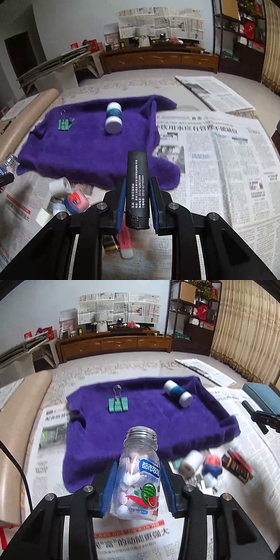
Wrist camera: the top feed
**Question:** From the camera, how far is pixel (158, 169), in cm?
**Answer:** 18.3 cm.

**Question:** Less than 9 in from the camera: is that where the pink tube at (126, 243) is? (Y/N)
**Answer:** Y.

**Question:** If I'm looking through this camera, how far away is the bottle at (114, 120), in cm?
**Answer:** 25.9 cm.

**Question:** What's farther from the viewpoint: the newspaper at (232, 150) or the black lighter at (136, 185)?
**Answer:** The newspaper.

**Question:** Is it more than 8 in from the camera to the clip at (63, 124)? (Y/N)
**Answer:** Y.

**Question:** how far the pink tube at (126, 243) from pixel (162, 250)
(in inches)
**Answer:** 2.0 in.

